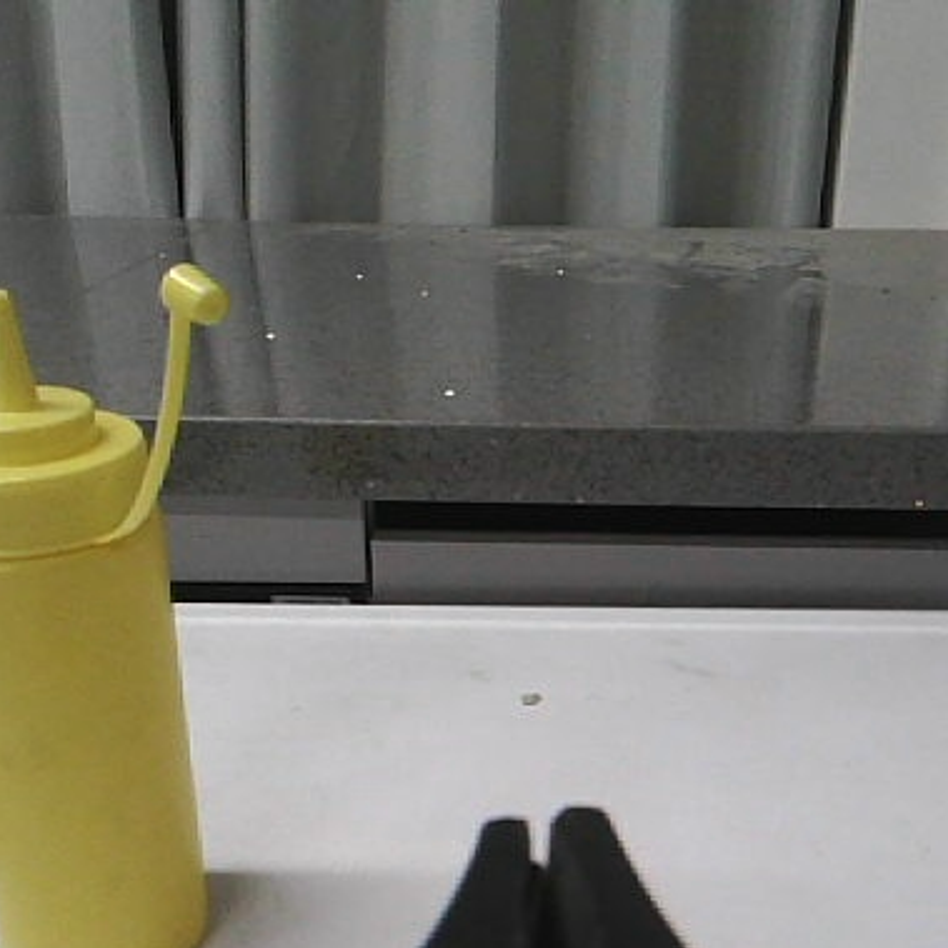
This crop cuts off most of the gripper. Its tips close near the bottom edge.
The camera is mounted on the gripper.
What is the separation between the fingertips and the bottle? Roughly is fine. Tell me briefly. Roughly 244 millimeters.
